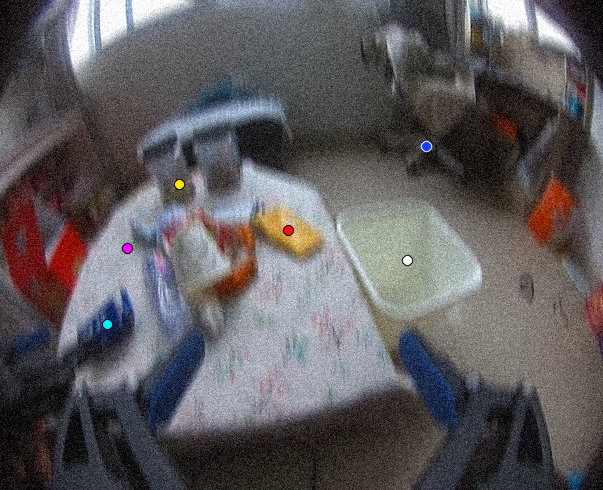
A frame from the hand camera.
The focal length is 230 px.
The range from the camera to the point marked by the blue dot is 1.06 m.
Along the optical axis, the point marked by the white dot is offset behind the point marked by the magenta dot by 0.11 m.
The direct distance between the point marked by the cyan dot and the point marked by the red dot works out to 0.34 m.
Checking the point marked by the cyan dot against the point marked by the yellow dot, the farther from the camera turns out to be the point marked by the yellow dot.
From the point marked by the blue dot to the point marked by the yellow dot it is 1.25 m.
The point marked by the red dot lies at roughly 0.40 m from the camera.
